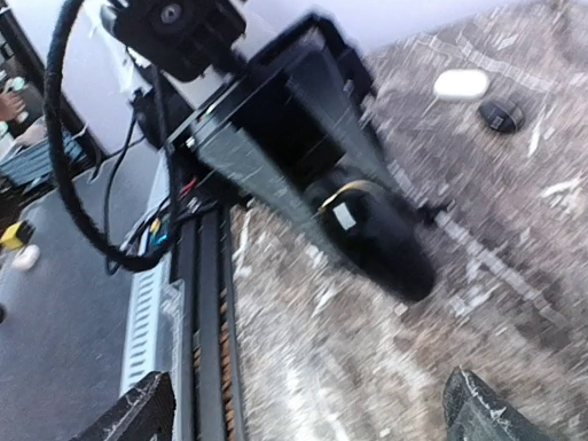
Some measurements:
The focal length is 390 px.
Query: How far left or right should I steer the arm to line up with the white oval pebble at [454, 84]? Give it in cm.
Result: 17.8 cm right.
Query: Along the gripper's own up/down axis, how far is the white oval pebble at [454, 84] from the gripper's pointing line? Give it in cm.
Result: 2.0 cm up.
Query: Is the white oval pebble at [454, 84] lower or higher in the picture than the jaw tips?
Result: Higher.
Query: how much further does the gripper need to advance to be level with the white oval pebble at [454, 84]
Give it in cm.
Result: 40.1 cm.
